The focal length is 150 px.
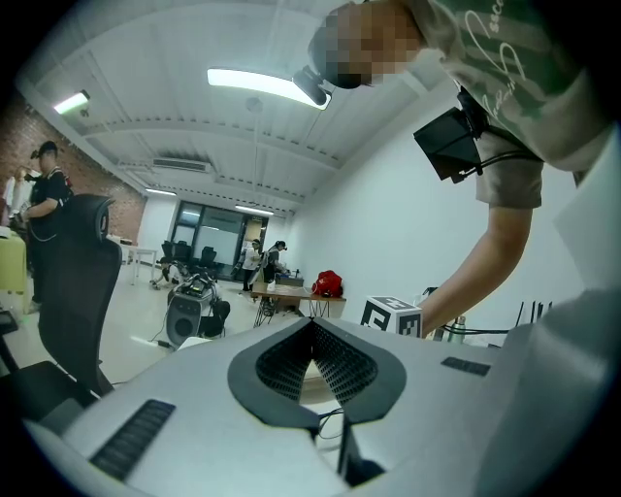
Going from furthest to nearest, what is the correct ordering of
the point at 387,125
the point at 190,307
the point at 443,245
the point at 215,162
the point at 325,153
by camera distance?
1. the point at 215,162
2. the point at 325,153
3. the point at 387,125
4. the point at 190,307
5. the point at 443,245

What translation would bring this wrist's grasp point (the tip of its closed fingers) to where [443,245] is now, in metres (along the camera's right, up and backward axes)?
(0.896, 0.078, -0.698)

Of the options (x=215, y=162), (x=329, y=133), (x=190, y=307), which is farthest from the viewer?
(x=215, y=162)

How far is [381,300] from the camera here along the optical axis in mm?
213

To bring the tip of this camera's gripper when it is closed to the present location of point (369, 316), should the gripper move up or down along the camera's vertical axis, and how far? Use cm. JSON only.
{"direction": "down", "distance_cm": 5.5}

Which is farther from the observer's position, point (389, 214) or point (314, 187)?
point (314, 187)

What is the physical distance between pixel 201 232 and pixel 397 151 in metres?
5.351

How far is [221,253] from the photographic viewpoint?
436.7cm

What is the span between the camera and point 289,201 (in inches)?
160.96

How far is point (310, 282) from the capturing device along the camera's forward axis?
271.6 centimetres

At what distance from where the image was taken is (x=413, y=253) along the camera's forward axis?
1019 millimetres

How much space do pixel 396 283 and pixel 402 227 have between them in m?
0.490

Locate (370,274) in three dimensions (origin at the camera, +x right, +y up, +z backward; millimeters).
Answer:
(588, -259, -1416)

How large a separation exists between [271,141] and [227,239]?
3506 mm

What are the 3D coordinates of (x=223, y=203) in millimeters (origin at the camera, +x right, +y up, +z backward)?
(-2915, 1500, -4313)

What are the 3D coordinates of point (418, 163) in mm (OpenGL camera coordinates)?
(961, 769, -1043)

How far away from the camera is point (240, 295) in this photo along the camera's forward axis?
11.491 feet

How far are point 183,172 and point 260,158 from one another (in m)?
1.843

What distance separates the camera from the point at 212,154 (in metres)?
2.429

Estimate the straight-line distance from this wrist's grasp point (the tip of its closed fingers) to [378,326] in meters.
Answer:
0.133

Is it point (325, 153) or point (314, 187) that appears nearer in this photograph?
point (325, 153)

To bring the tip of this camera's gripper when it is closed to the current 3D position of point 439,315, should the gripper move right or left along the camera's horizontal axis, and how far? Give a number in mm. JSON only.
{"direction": "right", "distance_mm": 218}

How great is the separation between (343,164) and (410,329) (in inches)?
110.25

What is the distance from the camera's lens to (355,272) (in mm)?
1627

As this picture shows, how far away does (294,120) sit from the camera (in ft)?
5.606

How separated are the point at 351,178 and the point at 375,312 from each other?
7.402 feet

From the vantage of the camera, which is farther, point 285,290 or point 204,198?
point 204,198
